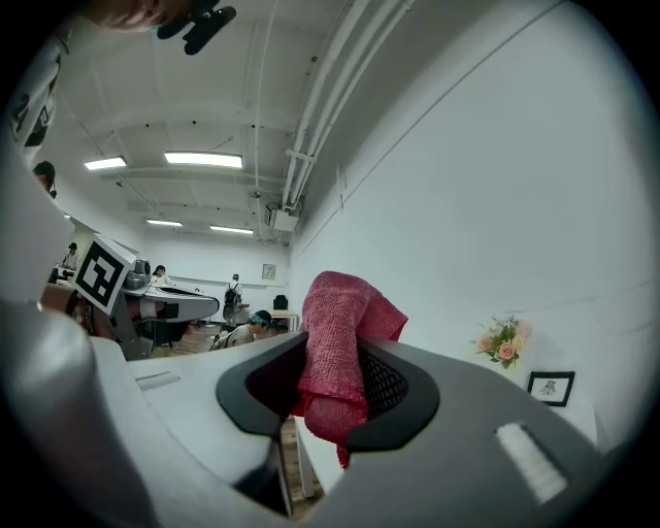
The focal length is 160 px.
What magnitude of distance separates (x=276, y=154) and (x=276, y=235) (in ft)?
9.124

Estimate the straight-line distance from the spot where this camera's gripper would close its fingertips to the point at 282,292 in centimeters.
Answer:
536.1

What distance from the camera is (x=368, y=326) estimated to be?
0.110 m

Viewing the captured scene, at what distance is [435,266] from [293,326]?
3673mm

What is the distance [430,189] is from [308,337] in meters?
0.875

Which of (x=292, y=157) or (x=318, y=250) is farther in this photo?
(x=318, y=250)

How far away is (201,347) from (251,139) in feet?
14.223

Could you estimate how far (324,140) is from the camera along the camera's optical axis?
4.834 feet

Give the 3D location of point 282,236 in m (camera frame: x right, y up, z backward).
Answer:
(-1.667, 0.708, -5.028)

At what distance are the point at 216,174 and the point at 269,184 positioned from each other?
1.208m

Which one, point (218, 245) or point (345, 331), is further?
point (218, 245)

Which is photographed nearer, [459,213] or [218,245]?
[459,213]

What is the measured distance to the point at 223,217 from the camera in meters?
4.021

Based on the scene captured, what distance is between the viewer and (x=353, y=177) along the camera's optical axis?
1520mm

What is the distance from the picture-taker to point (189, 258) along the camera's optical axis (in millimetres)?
3971

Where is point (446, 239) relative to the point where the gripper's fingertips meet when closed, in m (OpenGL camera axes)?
(0.510, 0.132, -0.484)

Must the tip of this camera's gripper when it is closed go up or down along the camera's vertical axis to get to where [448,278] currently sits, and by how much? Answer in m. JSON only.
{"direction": "down", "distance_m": 0.037}

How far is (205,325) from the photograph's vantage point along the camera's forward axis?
12.418 ft

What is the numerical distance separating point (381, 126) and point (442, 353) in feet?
5.483

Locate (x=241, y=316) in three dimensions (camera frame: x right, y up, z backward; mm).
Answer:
(-2714, -1763, -4131)

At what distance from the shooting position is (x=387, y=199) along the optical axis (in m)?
0.999

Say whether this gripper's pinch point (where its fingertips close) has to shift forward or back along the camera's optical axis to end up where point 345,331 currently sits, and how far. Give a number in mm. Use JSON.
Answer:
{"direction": "back", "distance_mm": 18}

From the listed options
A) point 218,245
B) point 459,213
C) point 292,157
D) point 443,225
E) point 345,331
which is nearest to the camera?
point 345,331

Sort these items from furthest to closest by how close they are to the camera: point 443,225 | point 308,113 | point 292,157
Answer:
point 292,157 → point 308,113 → point 443,225

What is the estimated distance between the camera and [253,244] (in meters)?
4.896

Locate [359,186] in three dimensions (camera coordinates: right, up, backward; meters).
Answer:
(0.261, 0.679, -1.380)

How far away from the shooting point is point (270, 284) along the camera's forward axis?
194.48 inches
